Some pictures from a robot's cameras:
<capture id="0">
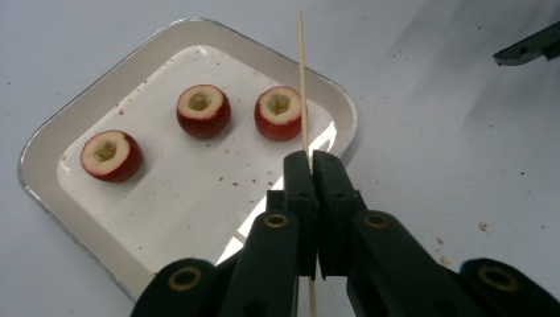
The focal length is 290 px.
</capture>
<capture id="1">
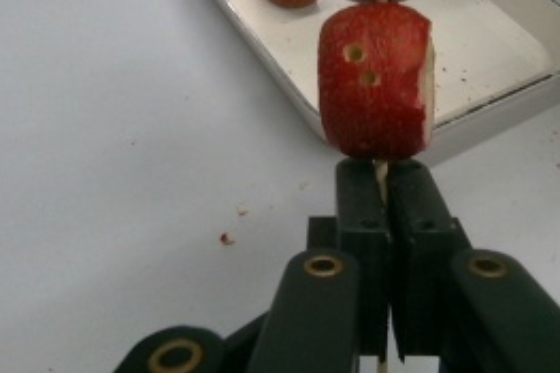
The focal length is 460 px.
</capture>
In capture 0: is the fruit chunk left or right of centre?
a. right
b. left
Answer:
b
